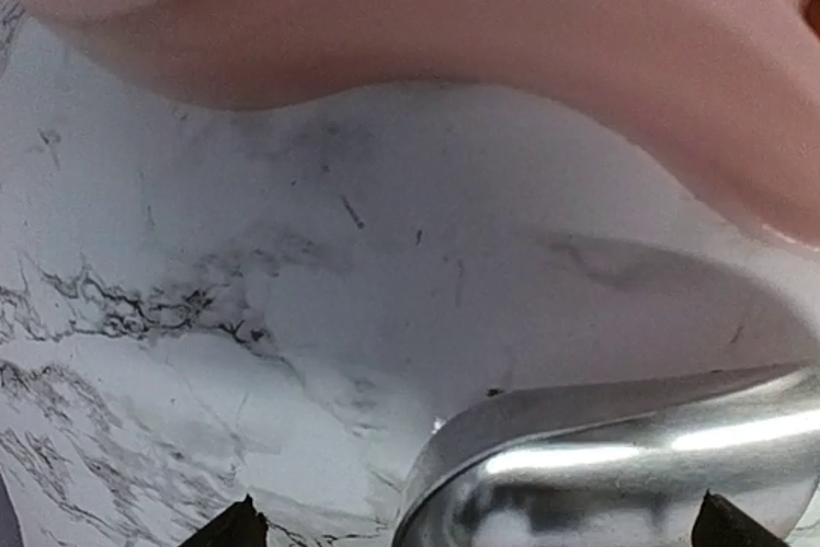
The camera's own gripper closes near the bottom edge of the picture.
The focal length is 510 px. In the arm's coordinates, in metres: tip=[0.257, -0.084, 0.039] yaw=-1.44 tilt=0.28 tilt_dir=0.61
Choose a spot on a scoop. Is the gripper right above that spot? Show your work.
Scoop: pixel (551, 500)
Going straight down, the gripper lands at: (488, 485)
Gap right in the picture: about 0.015 m
Gap up in the picture: about -0.005 m
Picture right, in the arm's axes = (cos(yaw), sin(yaw)) = (cos(-1.44), sin(-1.44)) = (0.130, -0.991)
Picture up, in the arm's axes = (-sin(yaw), cos(yaw)) = (0.991, 0.130)
Move = gap right * picture right + gap up * picture up = 0.015 * (0.130, -0.991) + (-0.005) * (0.991, 0.130) = (-0.003, -0.016) m
Target = tip + move = (0.257, -0.084) + (-0.003, -0.016) = (0.254, -0.100) m
Distance to move = sqrt((-0.003)^2 + (-0.016)^2) = 0.016 m
Lined up (within 0.02 m)? 0.016 < 0.02, so yes
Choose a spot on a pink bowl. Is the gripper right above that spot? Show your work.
Pink bowl: pixel (633, 11)
Going straight down, the gripper lands at: (488, 485)
Gap right in the picture: about 0.025 m
Gap up in the picture: about 0.092 m
Picture right, in the arm's axes = (cos(yaw), sin(yaw)) = (cos(-1.44), sin(-1.44)) = (0.130, -0.991)
Picture up, in the arm's axes = (-sin(yaw), cos(yaw)) = (0.991, 0.130)
Move = gap right * picture right + gap up * picture up = 0.025 * (0.130, -0.991) + 0.092 * (0.991, 0.130) = (0.094, -0.013) m
Target = tip + move = (0.257, -0.084) + (0.094, -0.013) = (0.351, -0.097) m
Distance to move = sqrt(0.094^2 + (-0.013)^2) = 0.095 m
Lined up (within 0.02 m)? 0.095 >= 0.02, so no
